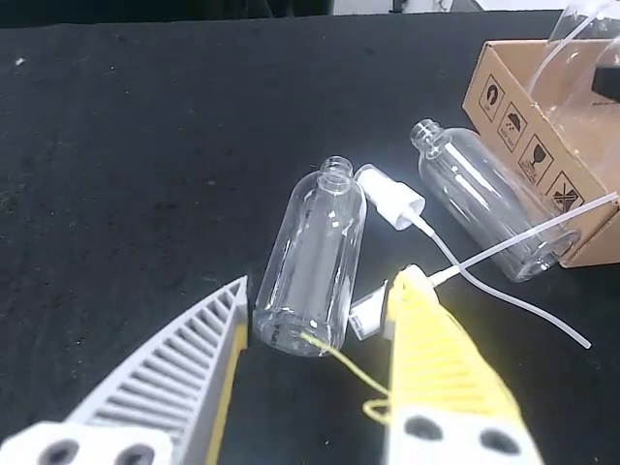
lens-to-spot at (x=121, y=164) distance: 31.2 cm
the spot at (x=482, y=388) distance from lens: 8.7 cm
the spot at (x=482, y=388) ↔ the spot at (x=37, y=352) distance: 21.2 cm
camera-to-spot at (x=270, y=233) distance: 27.2 cm
straight-line distance the spot at (x=272, y=95) to the spot at (x=108, y=403): 32.5 cm
3D dist the spot at (x=121, y=164) to the spot at (x=496, y=351): 26.3 cm
greater camera distance (the spot at (x=108, y=403), the spot at (x=37, y=352)): the spot at (x=37, y=352)
